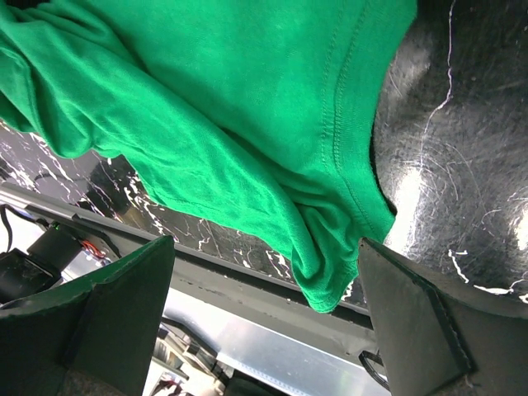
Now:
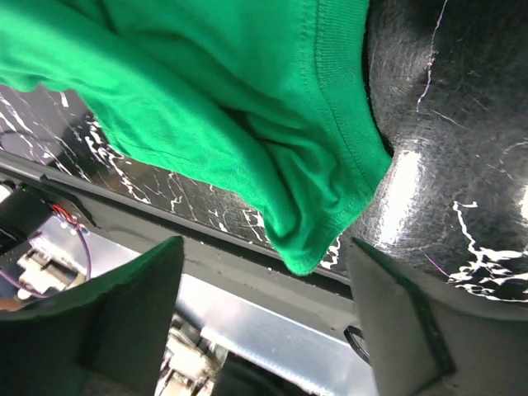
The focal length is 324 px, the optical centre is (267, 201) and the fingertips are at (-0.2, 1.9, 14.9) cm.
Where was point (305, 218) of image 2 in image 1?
[328, 263]
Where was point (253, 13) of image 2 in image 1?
[285, 118]
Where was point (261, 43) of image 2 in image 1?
[289, 137]
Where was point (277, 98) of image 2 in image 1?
[302, 174]
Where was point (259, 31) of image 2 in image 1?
[289, 130]
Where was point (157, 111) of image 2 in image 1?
[201, 180]
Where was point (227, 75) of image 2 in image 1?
[262, 158]
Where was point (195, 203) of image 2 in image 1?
[221, 243]
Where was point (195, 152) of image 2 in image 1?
[229, 208]
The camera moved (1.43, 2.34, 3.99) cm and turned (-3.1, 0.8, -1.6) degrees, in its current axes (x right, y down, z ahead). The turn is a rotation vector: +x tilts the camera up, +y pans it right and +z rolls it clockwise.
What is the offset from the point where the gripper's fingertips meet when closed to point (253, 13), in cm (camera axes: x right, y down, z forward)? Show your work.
Same point in image 1: (285, 118)
Lens distortion: small
With the camera's turn undone = (285, 118) rotated by (3.1, -0.8, 1.6) degrees = (283, 100)
Disparity in y = 100 - 13 = 87 px
Pixels from centre = 100 - 201 = -101 px
Depth = (focal length · move down - pixels from centre · move ahead) / disparity = (324 · 2.34 - (-101) · 3.99) / 87 = (758.16 - (-402.99)) / 87 = 1161.15 / 87 = 13.3 cm
Right of the camera = (x - centre x) · depth / focal length = (253 - 267) · 13.3 / 324 = -0.6 cm
Down from the camera = (y - centre y) · depth / focal length = (13 - 201) · 13.3 / 324 = -7.7 cm
Offset = (right, down, depth) - fingertips = (-0.6, -7.7, 13.3) - (-0.2, 1.9, 14.9) = (-0.4, -9.6, -1.6) cm
Between the fingers? no
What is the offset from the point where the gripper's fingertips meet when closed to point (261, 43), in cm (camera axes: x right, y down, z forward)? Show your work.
Same point in image 1: (289, 137)
Lens distortion: small
With the camera's turn undone = (289, 137) rotated by (3.1, -0.8, 1.6) degrees = (287, 119)
Disparity in y = 119 - 43 = 76 px
Pixels from centre = 119 - 201 = -82 px
Depth = (focal length · move down - pixels from centre · move ahead) / disparity = (324 · 2.34 - (-82) · 3.99) / 76 = (758.16 - (-327.18)) / 76 = 1085.34 / 76 = 14.3 cm
Right of the camera = (x - centre x) · depth / focal length = (261 - 267) · 14.3 / 324 = -0.3 cm
Down from the camera = (y - centre y) · depth / focal length = (43 - 201) · 14.3 / 324 = -7.0 cm
Offset = (right, down, depth) - fingertips = (-0.3, -7.0, 14.3) - (-0.2, 1.9, 14.9) = (-0.1, -8.9, -0.6) cm
Between the fingers? no
